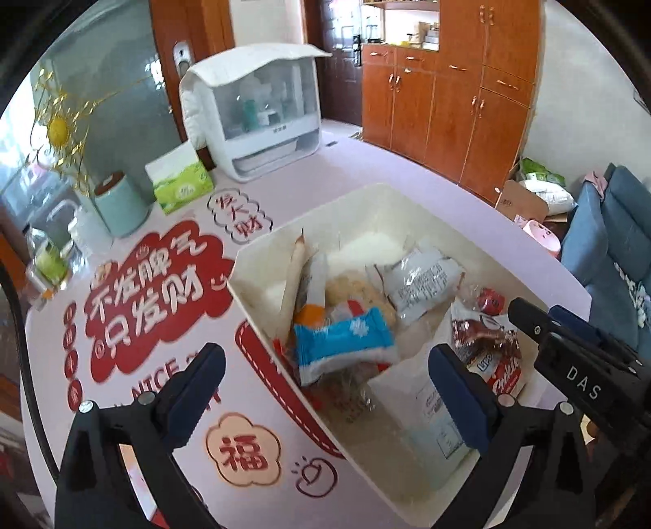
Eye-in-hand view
**I want the one farther from the camera, point (430, 422) or point (133, 323). Tell me briefly.**
Point (133, 323).

**Which one is deeper in the image, point (443, 256) or point (154, 129)? Tell me briefly.**
Point (154, 129), by depth.

**is point (129, 251) nearer to camera compared to point (351, 346)
Return a boolean.**
False

**What is the distance between the camera and point (418, 466)? In meters, please. Tell me briefly.**
Looks like 0.184 m.

**If you stretched a string from point (133, 323) straight to point (418, 466), how long would it be? In meters, please. Tell me briefly.**
roughly 0.431 m

**Estimate, in the real 3D scene, the distance from point (129, 251) to point (154, 129). In meters, please. Tell me briefly.**
It's about 0.316 m.

